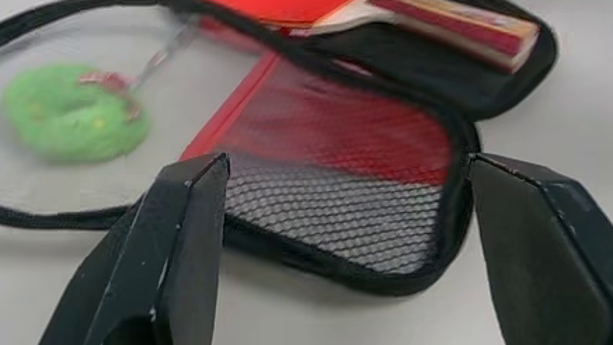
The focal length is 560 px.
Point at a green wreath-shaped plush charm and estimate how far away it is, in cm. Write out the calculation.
Position in the image: (72, 111)
Opposite edges: (4, 112), (145, 112)
Apparent span = 145 − 4 = 141 px
Physical span ≈ 7.0 cm
Depth = focal length × physical span / apparent span = 560 × 7.0 / 141 = 27.8 cm
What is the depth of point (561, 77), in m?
0.302
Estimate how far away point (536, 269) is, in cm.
7.6
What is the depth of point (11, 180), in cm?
24.5
